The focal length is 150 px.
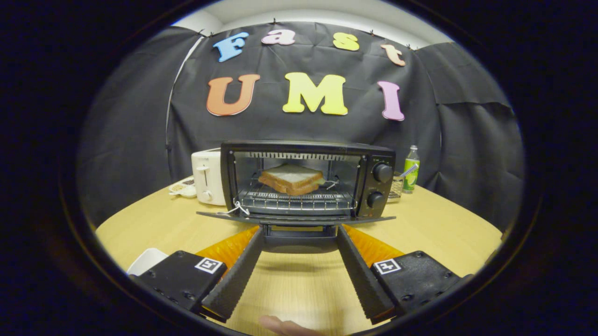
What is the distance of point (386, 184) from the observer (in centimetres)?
27.5

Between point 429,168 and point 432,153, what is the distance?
0.12 m

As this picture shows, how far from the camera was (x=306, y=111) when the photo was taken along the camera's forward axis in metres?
0.73

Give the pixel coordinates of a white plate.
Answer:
(147,261)

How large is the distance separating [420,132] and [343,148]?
35.42 inches

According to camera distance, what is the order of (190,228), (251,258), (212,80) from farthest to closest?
(212,80)
(190,228)
(251,258)

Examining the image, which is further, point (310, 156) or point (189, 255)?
point (310, 156)

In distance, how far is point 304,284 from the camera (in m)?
0.15

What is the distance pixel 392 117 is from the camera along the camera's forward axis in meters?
0.72

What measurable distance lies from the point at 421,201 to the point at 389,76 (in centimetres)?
91.4

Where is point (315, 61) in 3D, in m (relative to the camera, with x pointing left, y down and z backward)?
(-0.076, -0.798, -0.696)

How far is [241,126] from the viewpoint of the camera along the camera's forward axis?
716 millimetres

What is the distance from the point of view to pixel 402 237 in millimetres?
249

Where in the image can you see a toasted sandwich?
(292, 178)

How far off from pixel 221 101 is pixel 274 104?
31.7 cm

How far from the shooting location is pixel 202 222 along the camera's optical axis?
281 millimetres

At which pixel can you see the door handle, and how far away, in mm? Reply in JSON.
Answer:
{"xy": [299, 242], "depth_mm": 141}

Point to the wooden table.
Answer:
(438, 224)

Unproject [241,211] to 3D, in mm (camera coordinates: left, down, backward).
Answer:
(123, 85, -282)

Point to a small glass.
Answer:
(396, 186)

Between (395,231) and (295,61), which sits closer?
(395,231)

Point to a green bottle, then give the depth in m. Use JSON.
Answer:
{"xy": [411, 169], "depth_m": 0.385}

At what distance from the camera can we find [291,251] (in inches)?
5.67
